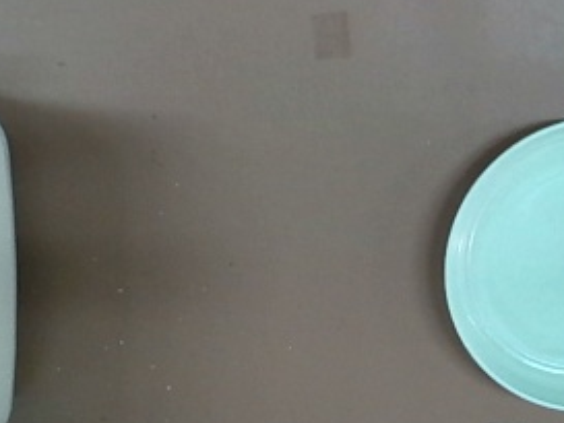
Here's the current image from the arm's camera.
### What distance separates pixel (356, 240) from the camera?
About 54.3 cm

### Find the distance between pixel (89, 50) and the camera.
About 52.0 cm

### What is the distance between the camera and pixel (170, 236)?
About 54.4 cm

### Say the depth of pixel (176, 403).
About 56.9 cm

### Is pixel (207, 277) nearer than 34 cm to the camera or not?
No

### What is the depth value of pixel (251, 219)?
About 54.1 cm

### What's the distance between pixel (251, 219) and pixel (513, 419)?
About 23.2 cm

